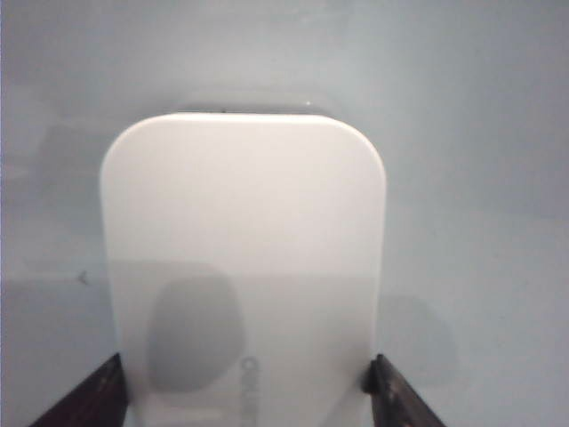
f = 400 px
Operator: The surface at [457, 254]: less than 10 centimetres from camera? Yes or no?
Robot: No.
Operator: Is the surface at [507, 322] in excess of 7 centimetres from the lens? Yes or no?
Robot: Yes.
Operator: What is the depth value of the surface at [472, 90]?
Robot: 11.6 centimetres.
